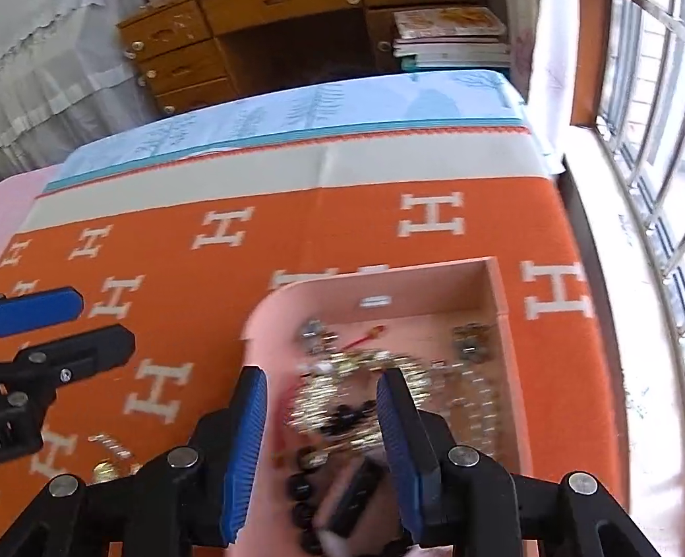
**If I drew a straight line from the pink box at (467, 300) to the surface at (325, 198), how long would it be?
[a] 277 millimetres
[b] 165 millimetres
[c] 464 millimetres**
[b] 165 millimetres

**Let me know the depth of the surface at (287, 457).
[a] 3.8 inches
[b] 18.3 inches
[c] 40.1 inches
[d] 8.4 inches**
[d] 8.4 inches

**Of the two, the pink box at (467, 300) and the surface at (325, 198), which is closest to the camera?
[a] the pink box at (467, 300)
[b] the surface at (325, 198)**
[a] the pink box at (467, 300)

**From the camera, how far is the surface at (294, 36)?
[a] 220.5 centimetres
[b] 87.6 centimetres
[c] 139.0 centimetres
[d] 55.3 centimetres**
[c] 139.0 centimetres

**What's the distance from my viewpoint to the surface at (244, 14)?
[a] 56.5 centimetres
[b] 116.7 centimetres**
[b] 116.7 centimetres

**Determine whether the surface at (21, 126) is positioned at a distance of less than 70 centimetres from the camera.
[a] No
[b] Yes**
[a] No

